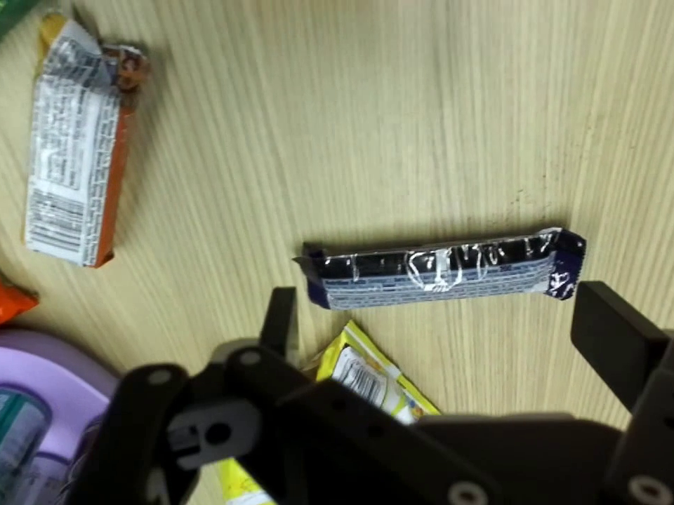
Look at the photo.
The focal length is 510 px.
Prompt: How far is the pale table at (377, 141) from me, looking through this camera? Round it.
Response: 0.27 meters

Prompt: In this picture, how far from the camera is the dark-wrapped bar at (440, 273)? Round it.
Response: 0.29 meters

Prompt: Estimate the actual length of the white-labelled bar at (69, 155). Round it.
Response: 0.11 meters

